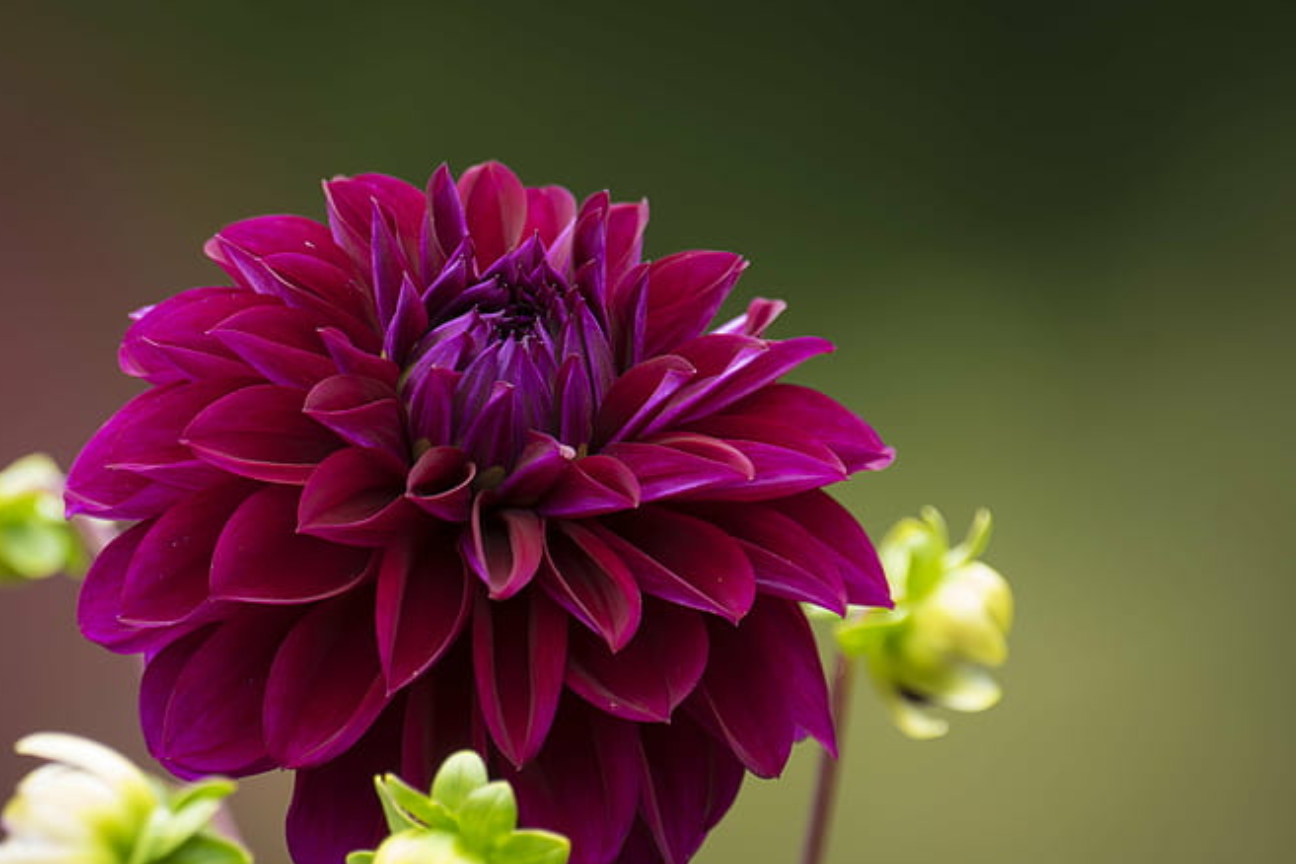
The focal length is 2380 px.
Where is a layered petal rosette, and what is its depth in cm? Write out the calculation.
Position in the image: (478, 519)
Edge pixels: (93, 442), (886, 602)
Apparent size = √((886 − 93)² + (602 − 442)²) = 809 px
Actual size ≈ 12.3 cm
Depth = focal length × actual size / apparent size = 2380 × 12.3 / 809 = 36.2 cm
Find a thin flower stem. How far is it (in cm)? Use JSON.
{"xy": [821, 803], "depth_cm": 45.1}
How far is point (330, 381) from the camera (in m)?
0.359
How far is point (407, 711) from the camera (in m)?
0.349
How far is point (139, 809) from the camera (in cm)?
30.0
